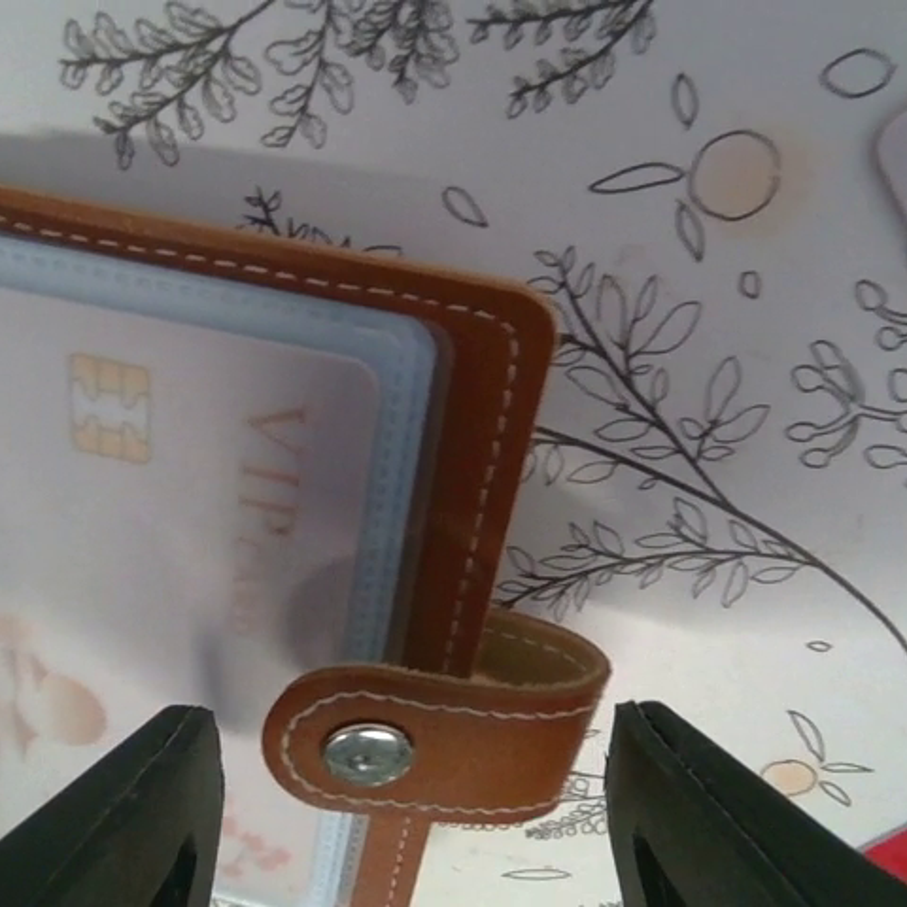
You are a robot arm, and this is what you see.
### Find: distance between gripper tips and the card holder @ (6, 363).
Roughly 63 mm.

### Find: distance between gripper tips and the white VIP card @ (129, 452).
Roughly 48 mm.

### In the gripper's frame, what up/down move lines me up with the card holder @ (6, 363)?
Up 45 mm.

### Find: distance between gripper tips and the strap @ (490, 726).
Roughly 15 mm.

